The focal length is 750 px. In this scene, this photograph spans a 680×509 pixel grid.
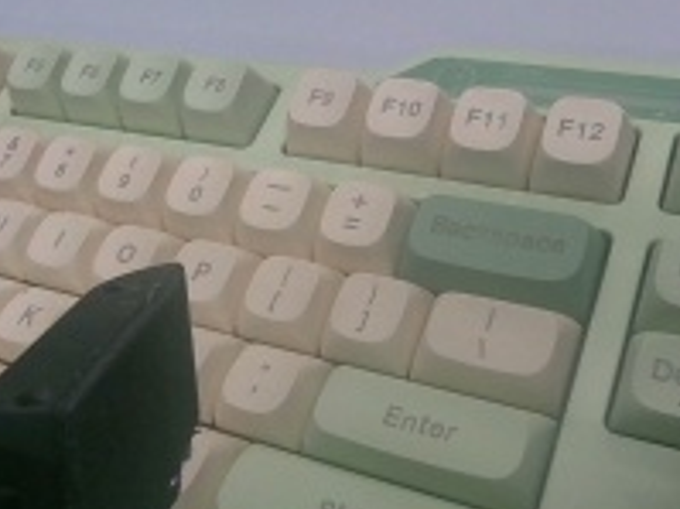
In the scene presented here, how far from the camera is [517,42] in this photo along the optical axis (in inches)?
8.87

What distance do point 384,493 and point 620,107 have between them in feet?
0.28

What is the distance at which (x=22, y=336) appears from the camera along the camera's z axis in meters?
0.16

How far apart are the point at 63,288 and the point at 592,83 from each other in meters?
0.12

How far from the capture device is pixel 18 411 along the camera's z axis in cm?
6.6

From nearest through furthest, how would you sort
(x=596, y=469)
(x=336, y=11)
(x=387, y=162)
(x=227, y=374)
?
(x=596, y=469), (x=227, y=374), (x=387, y=162), (x=336, y=11)

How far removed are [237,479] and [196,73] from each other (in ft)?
0.33

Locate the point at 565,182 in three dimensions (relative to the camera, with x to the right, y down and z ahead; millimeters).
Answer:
(44, -14, 143)

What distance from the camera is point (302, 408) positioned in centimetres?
13.1

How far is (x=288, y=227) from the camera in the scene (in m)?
0.15

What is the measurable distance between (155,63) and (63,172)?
0.04m

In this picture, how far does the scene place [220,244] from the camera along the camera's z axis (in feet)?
0.51

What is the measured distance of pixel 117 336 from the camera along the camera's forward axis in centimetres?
7.9

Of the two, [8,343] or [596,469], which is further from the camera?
[8,343]

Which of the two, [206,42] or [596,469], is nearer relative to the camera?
[596,469]

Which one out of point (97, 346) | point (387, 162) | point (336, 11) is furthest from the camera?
point (336, 11)

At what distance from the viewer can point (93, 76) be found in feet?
0.64

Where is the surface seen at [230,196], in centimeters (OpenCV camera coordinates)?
(-2.3, -1.2, 16.1)

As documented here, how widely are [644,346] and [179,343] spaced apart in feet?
0.25

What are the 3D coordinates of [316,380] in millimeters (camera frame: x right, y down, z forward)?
(-4, 23, 134)

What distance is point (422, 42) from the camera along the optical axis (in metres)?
0.24

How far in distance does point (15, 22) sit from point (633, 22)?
0.744 feet

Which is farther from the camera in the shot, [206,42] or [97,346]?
[206,42]
